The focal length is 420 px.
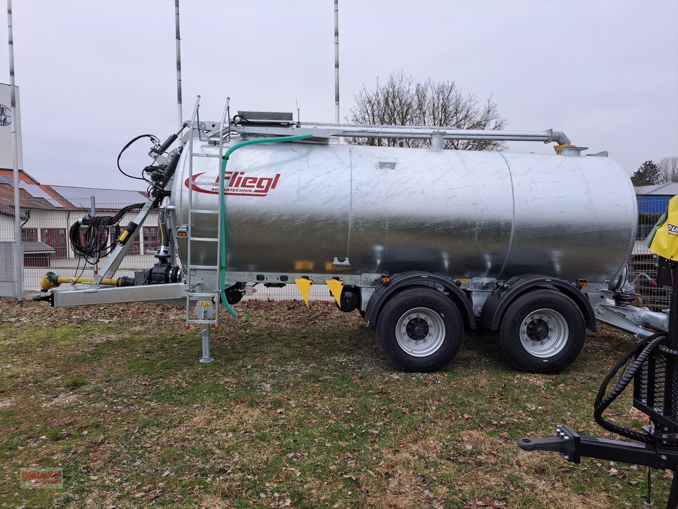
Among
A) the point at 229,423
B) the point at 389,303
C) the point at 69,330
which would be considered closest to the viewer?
the point at 229,423

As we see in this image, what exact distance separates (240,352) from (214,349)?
19.9 inches

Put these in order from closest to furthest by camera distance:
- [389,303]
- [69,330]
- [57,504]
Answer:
[57,504] < [389,303] < [69,330]

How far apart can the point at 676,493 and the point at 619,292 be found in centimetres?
413

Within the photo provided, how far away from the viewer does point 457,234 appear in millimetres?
5523

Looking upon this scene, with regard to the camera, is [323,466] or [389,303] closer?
[323,466]

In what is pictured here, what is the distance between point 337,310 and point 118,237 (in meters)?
5.01

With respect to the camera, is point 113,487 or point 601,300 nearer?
point 113,487

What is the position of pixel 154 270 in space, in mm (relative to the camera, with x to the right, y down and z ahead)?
(-2603, 230, 5891)

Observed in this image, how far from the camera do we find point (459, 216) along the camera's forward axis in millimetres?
5477

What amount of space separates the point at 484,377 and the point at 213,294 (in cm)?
374

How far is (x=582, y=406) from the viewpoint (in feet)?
15.0

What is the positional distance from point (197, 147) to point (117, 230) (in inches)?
85.5

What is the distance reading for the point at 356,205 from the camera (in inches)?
213

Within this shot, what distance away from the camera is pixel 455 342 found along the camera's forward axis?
541 cm

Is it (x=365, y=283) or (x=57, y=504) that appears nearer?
(x=57, y=504)

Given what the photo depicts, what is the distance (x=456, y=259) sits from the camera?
5676 mm

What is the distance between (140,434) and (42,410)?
1435mm

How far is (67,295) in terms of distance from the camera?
5.55m

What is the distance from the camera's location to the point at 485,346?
6820 mm

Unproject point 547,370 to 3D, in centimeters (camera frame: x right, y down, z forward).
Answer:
(275, 153, 552)

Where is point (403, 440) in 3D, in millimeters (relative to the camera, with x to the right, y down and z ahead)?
(591, 1714, 3852)

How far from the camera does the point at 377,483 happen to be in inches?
127
